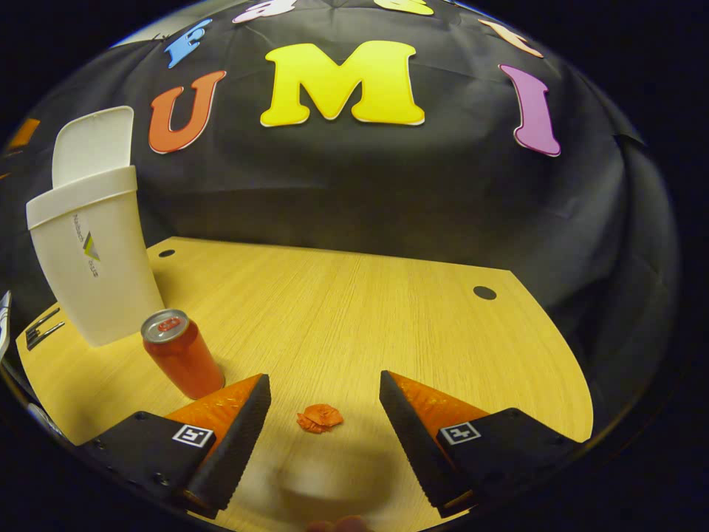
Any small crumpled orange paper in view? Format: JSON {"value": true}
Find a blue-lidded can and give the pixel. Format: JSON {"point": null}
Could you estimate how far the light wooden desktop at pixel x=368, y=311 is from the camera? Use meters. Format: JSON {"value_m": 0.389}
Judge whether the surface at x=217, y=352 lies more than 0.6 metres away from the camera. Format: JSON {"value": false}
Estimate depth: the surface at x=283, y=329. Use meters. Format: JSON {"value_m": 0.330}
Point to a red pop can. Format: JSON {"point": [182, 353]}
